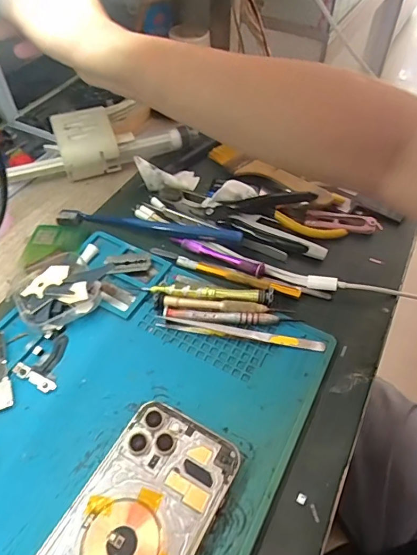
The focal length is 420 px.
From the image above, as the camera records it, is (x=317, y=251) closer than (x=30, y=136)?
Yes

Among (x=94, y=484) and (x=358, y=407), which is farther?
(x=358, y=407)

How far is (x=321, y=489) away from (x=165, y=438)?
4.15 inches

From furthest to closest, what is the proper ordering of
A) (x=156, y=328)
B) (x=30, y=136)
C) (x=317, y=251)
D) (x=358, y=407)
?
(x=30, y=136), (x=317, y=251), (x=156, y=328), (x=358, y=407)

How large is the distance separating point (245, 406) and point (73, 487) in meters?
0.124

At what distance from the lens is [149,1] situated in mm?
495

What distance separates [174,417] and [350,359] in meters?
0.142

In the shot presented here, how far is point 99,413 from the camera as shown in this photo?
0.310 m

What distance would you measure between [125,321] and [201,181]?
0.197 metres

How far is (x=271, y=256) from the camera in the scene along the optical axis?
1.311 feet

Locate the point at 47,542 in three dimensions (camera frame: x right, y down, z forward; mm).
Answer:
(-93, 153, 255)

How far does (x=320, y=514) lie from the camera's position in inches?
10.57

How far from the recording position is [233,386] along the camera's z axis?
32.1 cm

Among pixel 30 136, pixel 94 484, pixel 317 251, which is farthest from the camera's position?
pixel 30 136

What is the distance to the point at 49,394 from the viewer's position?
0.316m

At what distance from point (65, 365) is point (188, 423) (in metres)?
0.107

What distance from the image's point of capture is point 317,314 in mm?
357

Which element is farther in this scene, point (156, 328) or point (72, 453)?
point (156, 328)

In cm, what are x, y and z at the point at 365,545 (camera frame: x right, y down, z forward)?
(19.2, 32.6, 52.8)

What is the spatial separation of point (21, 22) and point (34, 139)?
0.222 m

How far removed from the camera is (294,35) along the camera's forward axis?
104.6 centimetres

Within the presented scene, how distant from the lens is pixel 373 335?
0.342 metres

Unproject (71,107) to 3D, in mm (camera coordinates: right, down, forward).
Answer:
(-181, -225, 553)
